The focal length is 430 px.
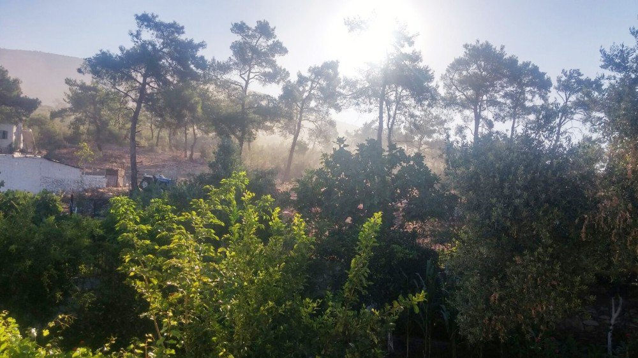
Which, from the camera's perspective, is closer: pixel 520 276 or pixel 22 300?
pixel 520 276

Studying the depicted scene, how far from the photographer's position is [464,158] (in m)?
6.51

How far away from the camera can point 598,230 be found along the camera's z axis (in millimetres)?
5289

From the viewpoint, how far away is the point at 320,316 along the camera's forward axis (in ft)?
13.8

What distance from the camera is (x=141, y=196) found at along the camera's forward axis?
38.5 ft

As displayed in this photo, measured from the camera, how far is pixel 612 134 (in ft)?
18.0

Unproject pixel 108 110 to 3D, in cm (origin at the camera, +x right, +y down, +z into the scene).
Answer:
(-1567, -511, 3200)

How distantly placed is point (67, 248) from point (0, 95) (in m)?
34.3

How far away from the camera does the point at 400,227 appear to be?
8984 millimetres

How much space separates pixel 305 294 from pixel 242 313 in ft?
8.61

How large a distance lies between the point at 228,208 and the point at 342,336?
189 cm

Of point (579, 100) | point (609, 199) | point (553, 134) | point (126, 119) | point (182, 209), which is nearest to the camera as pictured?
point (609, 199)

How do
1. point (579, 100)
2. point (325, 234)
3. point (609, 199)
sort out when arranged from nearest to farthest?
point (609, 199)
point (325, 234)
point (579, 100)

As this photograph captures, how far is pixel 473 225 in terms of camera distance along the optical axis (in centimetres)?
582

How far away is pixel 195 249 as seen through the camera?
411 centimetres

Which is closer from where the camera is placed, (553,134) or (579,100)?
(553,134)

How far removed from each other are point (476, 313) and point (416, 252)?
291 centimetres

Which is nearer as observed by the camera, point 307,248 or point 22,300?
point 307,248

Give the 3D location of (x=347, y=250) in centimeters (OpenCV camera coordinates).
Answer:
(52, 130, 780)

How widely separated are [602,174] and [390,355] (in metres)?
4.36

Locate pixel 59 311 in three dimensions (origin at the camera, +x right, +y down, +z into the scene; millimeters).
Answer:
(-4008, 2046, 6637)

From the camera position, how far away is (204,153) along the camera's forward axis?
38.1 m

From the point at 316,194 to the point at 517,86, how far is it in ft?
63.5
